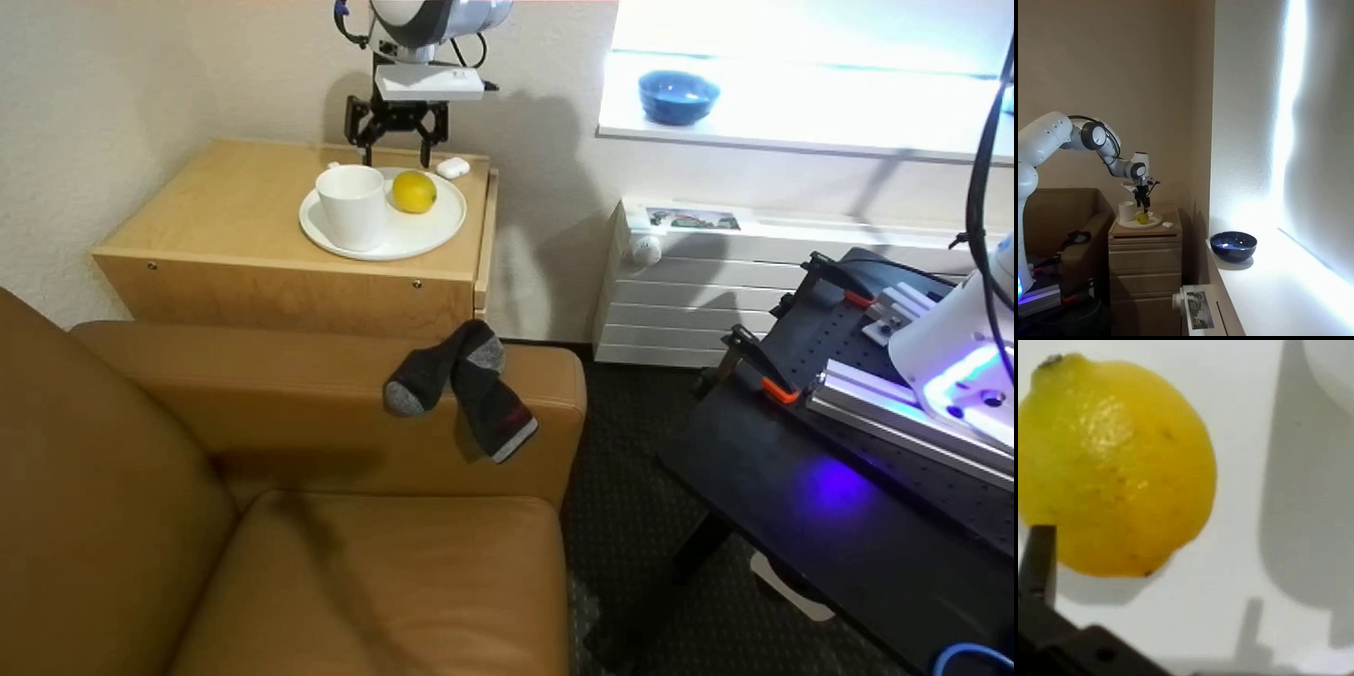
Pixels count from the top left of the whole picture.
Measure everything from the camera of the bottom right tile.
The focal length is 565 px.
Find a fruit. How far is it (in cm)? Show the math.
Position in the image: (1111, 467)
Endpoints: (1091, 576), (1128, 363)
Size in pixels = √((1128 − 1091)² + (576 − 363)²) = 216 px
True size ≈ 7.0 cm
Depth = focal length × true size / size in pixels = 565 × 7.0 / 216 = 18.3 cm
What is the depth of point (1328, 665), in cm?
29.3
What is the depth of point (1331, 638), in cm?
28.8
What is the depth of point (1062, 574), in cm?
25.7
